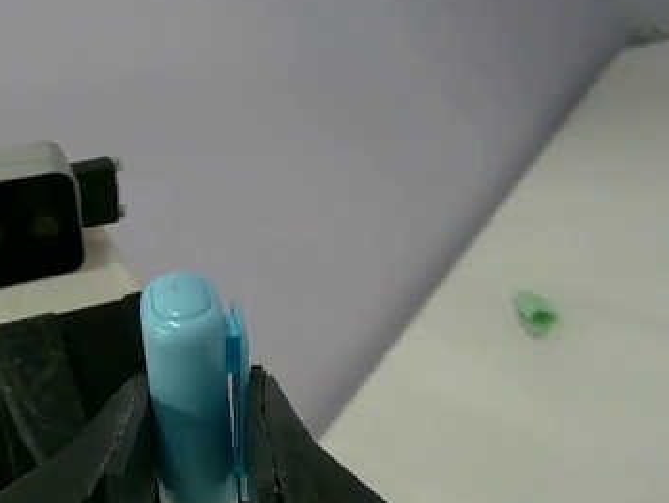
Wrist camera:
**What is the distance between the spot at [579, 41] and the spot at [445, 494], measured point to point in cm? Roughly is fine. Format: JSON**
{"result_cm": 53}

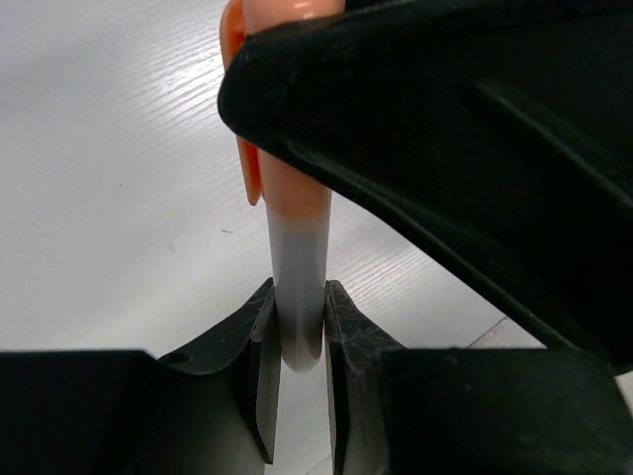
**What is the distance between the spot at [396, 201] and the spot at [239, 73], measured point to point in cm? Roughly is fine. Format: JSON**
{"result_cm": 3}

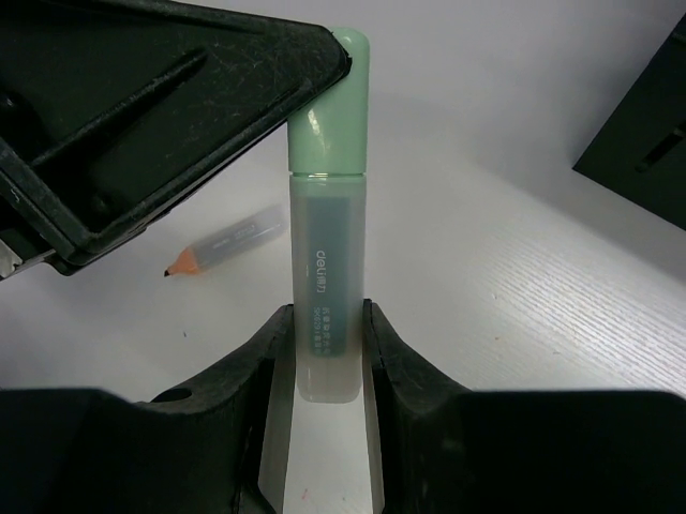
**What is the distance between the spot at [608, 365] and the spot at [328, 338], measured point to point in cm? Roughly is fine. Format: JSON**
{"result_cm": 21}

